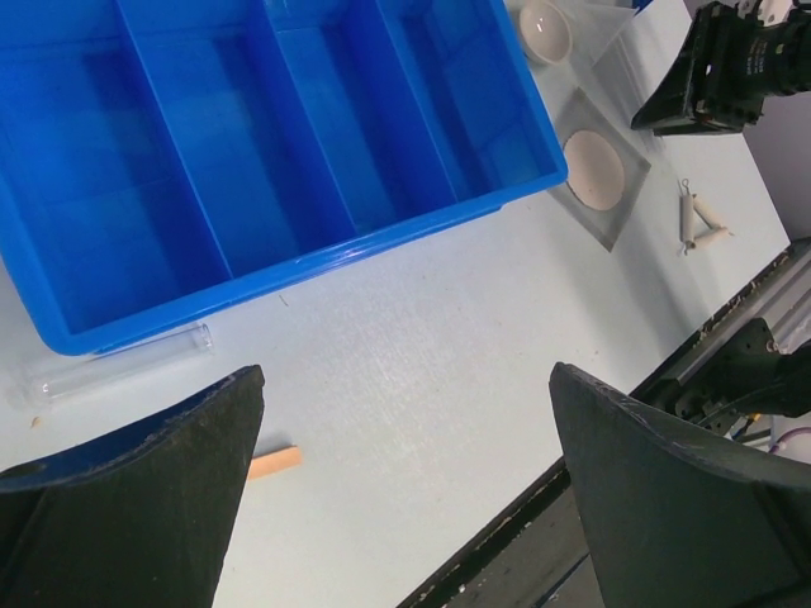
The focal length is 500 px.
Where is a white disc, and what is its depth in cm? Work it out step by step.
Pixel: (596, 183)
Opposite edges: (590, 131), (600, 210)
Apparent size = √((600 − 590)² + (210 − 131)²) = 80 px
Real size ≈ 8.4 cm
Distance = focal length × real size ÷ apparent size = 500 × 8.4 ÷ 80 = 52.5 cm
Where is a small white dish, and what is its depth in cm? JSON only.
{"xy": [545, 32], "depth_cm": 49.1}
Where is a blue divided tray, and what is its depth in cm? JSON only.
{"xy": [207, 152], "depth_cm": 33.9}
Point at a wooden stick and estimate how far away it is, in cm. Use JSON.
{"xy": [271, 462], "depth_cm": 33.0}
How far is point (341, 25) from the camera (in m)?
0.394
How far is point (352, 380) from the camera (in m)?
0.368
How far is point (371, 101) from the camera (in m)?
0.398
